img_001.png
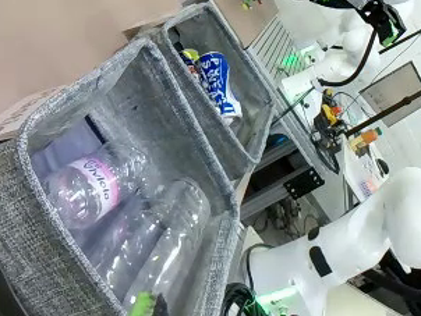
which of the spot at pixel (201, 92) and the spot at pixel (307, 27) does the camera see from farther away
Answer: The spot at pixel (307, 27)
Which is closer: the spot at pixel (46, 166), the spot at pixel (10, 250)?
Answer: The spot at pixel (10, 250)
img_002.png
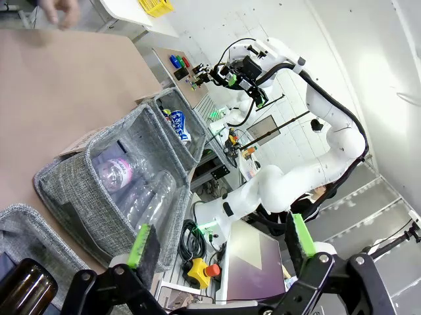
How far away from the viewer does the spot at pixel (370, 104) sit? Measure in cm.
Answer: 268.7 centimeters
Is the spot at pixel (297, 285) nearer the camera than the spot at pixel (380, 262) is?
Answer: Yep
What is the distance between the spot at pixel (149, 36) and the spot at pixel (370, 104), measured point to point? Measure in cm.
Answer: 320.4 centimeters
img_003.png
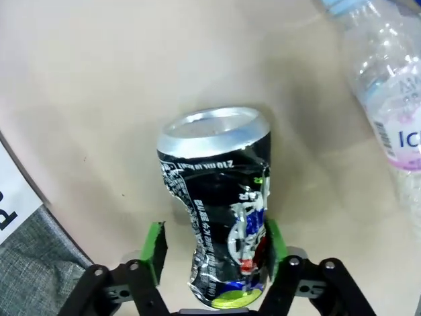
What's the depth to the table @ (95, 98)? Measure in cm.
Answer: 13.7 centimeters
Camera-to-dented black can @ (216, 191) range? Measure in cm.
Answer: 10.1 centimeters
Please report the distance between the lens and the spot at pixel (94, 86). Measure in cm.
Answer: 13.4 centimeters
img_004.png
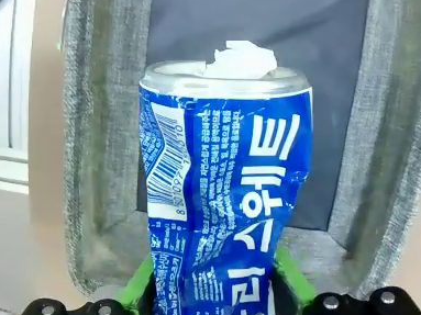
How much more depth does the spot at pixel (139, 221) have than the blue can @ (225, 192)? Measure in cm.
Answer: 21.0 centimeters
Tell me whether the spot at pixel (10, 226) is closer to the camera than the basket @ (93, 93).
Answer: Nope
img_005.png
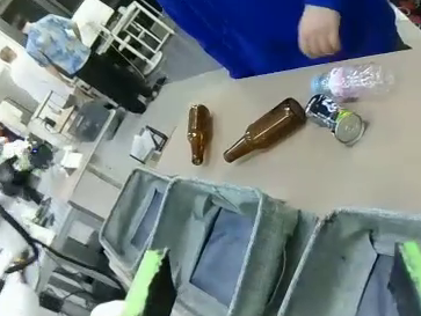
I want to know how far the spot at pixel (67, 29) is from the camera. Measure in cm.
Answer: 440.0 centimeters
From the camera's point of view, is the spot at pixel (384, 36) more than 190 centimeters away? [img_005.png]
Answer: Nope
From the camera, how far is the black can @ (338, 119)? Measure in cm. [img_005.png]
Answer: 60.4 centimeters
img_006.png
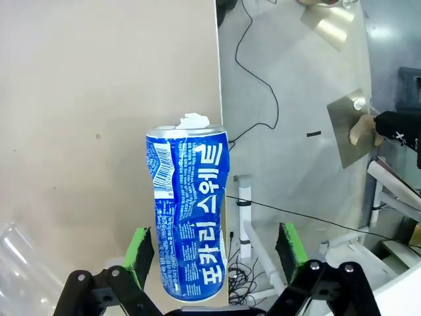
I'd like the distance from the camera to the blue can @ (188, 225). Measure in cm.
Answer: 14.7 centimeters
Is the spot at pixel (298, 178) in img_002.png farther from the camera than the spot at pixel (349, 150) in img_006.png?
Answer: Nope
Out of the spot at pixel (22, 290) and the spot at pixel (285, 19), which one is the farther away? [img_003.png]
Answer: The spot at pixel (22, 290)
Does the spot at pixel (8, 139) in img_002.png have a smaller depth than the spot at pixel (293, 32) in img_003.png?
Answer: Nope
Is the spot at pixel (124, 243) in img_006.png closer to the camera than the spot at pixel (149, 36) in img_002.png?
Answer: Yep
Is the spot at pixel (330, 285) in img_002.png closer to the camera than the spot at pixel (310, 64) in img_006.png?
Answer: Yep
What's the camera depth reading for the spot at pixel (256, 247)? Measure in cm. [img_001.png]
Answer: 102.9 centimeters
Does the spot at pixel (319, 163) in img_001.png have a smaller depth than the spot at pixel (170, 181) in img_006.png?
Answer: Nope
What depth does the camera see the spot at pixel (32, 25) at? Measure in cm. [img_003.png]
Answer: 12.0 centimeters
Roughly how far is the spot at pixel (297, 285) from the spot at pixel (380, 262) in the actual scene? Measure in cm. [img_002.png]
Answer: 316.5 centimeters
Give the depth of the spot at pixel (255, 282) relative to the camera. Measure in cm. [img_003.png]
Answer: 12.4 centimeters
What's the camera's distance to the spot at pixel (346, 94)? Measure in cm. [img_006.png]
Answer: 110.6 centimeters
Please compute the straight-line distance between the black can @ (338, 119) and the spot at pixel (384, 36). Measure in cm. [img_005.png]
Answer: 40.9 centimeters
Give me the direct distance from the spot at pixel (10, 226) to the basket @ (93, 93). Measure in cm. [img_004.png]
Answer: 129.4 centimeters
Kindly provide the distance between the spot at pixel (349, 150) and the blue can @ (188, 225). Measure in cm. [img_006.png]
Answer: 132.1 centimeters
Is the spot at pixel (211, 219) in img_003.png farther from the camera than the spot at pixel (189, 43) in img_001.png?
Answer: Nope
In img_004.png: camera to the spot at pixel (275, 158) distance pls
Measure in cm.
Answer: 10.8 centimeters
